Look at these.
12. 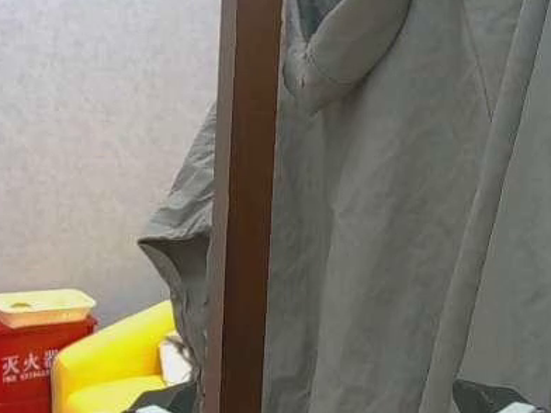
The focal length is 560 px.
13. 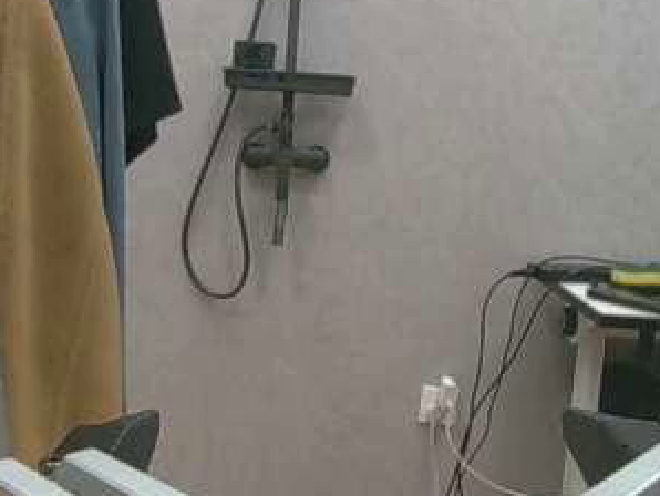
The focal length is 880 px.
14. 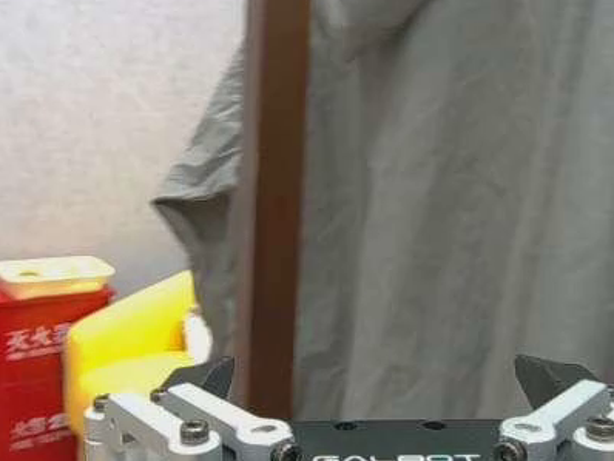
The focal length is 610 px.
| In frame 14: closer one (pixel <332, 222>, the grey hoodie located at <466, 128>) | the grey hoodie located at <466, 128> |
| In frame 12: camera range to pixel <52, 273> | 1.93 meters |
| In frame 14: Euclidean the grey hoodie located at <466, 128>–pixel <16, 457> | 1.68 meters |
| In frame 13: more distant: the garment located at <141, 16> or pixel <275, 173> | pixel <275, 173> |
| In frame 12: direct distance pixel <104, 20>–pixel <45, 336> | 1.10 meters |
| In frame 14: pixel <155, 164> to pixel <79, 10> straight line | 0.53 meters |
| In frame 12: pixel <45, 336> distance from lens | 1.67 meters |
